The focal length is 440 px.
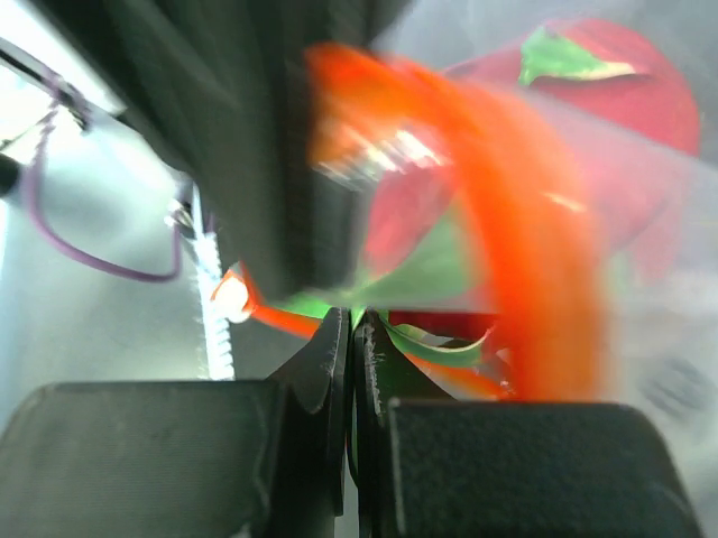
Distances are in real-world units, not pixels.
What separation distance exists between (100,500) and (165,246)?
477mm

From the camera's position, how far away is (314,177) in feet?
0.208

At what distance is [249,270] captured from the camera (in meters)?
0.078

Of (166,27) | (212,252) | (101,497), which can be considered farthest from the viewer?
(212,252)

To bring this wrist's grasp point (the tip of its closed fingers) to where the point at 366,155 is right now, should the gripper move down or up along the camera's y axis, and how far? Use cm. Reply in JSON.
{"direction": "up", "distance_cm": 3.5}

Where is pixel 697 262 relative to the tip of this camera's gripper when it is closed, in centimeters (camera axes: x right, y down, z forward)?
(20.0, -2.1, 10.5)

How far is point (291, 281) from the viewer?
0.248 ft

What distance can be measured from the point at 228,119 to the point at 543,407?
2.09 inches

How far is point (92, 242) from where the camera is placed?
0.528 m

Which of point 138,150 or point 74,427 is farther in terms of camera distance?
point 138,150

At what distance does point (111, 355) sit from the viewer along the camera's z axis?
44.5 cm

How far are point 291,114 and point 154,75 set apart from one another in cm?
3.1

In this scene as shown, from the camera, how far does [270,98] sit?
55 mm

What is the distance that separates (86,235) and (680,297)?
1.965 ft

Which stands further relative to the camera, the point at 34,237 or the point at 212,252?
the point at 34,237

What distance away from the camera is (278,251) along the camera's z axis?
71mm

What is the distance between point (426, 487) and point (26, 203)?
31.07 inches

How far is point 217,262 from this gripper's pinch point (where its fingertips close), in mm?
305

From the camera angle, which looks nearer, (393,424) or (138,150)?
(393,424)

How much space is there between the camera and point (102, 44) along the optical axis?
71mm

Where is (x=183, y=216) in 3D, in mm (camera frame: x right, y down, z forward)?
(-188, -55, 465)

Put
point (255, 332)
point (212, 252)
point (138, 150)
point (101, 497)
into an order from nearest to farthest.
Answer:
1. point (101, 497)
2. point (255, 332)
3. point (212, 252)
4. point (138, 150)

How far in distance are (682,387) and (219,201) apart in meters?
0.271

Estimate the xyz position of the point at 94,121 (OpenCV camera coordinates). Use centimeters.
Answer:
(-38.4, -21.2, 62.8)

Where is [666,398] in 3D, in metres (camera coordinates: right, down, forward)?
(0.169, 0.072, 0.240)

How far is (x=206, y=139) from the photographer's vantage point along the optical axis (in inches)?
2.69

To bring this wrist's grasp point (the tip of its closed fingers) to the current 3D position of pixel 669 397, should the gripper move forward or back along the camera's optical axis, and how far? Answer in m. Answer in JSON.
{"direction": "forward", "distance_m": 0.091}
